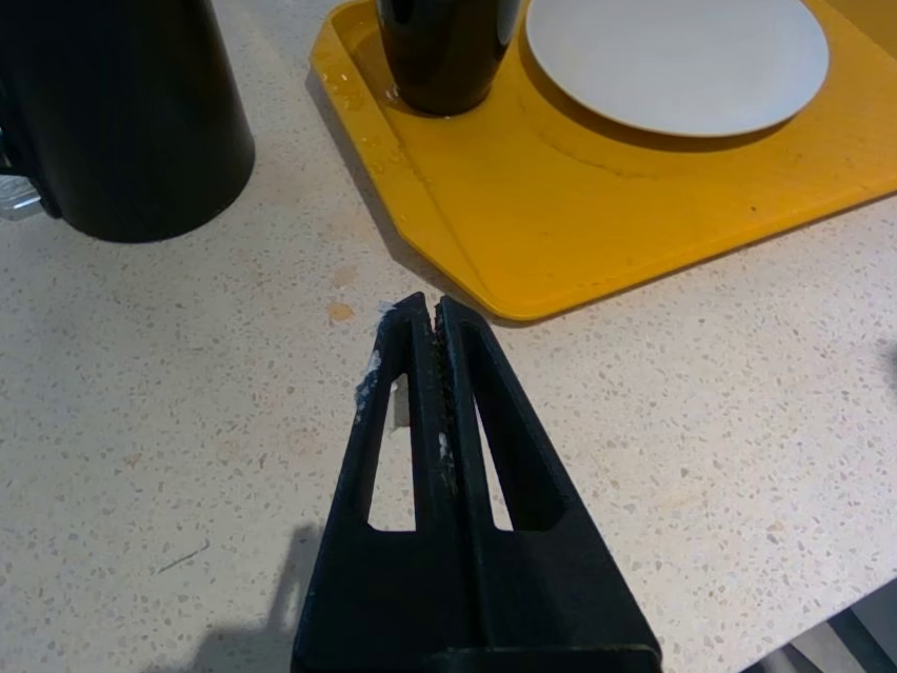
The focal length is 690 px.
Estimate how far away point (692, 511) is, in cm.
32.4
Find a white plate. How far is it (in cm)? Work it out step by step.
Position in the image: (683, 47)
Edge pixels: (532, 49), (828, 49)
Size in pixels = 828 - 532 = 296 px
Physical size ≈ 19.7 cm
Distance from the camera = focal length · physical size / size in pixels = 690 · 19.7 / 296 = 45.9 cm
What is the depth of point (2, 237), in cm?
42.2
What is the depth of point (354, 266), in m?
0.402
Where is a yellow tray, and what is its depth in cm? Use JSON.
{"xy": [552, 202], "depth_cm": 42.0}
